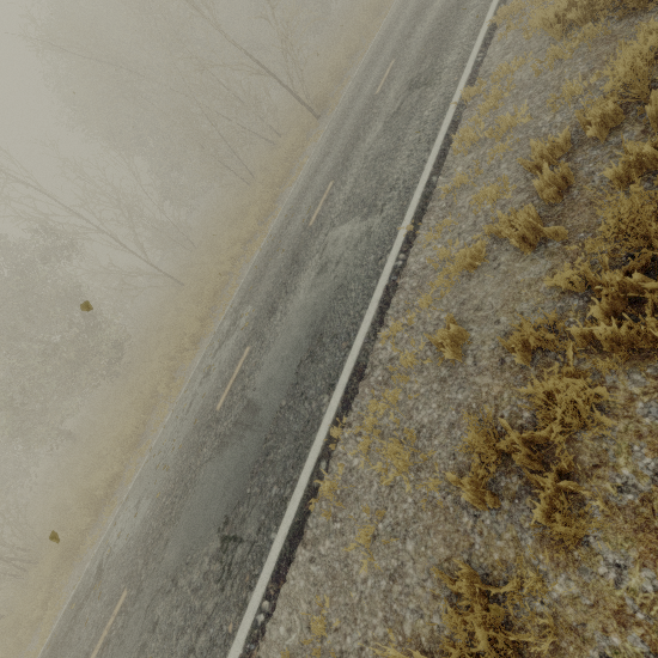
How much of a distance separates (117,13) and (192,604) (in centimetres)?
3384

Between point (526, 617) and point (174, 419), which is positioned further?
point (174, 419)

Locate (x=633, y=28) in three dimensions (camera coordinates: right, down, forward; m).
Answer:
(3.89, -3.86, 4.91)

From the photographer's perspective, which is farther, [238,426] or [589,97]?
[238,426]

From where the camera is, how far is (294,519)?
4.88 metres

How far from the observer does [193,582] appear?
5.68m

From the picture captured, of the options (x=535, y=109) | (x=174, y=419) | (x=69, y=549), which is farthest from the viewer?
(x=69, y=549)

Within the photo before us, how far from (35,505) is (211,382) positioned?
17.8 meters

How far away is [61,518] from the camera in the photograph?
1423 cm

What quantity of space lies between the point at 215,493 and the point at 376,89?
11680 mm

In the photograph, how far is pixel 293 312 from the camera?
7708mm

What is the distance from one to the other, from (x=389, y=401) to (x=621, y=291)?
2.61 m

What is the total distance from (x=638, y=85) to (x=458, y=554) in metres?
5.01

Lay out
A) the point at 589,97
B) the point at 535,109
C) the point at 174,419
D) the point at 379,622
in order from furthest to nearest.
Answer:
1. the point at 174,419
2. the point at 535,109
3. the point at 589,97
4. the point at 379,622

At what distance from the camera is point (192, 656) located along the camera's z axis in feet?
16.2

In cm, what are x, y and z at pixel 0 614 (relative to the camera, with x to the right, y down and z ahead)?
(-1056, 913, 1225)

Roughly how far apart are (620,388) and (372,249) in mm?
4331

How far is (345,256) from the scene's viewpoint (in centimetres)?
732

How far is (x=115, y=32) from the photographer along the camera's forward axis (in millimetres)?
21803

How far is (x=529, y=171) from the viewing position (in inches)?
193

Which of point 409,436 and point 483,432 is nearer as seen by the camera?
point 483,432

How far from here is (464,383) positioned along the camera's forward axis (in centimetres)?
417

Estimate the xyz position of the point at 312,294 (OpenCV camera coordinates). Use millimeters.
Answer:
(-334, -679, 7491)
